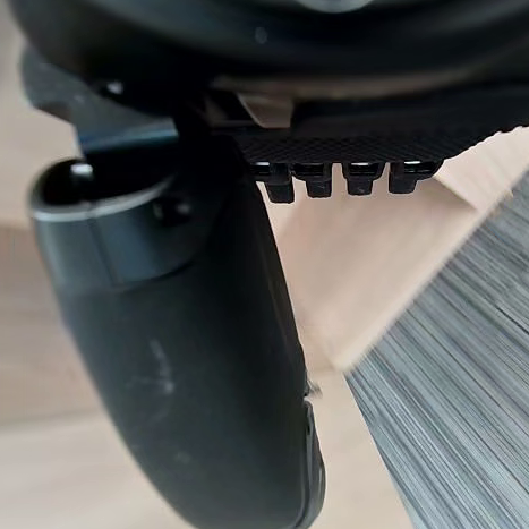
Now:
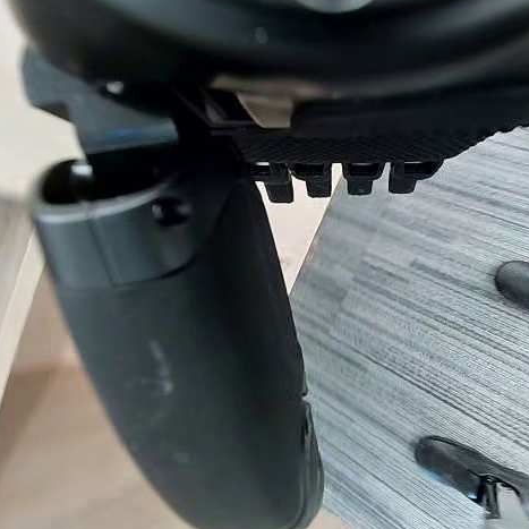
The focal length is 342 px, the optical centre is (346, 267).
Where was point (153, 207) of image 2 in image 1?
on the gripper
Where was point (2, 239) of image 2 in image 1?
hidden
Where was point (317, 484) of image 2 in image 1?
on the gripper
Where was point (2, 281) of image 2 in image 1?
hidden
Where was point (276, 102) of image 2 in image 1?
on the gripper
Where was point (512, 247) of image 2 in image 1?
out of view
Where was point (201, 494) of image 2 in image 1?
on the gripper
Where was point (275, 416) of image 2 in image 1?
on the gripper
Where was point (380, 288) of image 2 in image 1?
out of view
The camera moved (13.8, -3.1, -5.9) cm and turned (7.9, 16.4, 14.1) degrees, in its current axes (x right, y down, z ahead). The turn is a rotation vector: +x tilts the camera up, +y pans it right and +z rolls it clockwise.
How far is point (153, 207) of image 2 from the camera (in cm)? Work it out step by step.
Same point in image 1: it moves with the camera, so can't triangulate
Estimated depth ≈ 4.4 cm
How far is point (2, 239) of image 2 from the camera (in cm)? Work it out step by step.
Same point in image 1: hidden, so can't triangulate
Estimated depth ≈ 31.1 cm
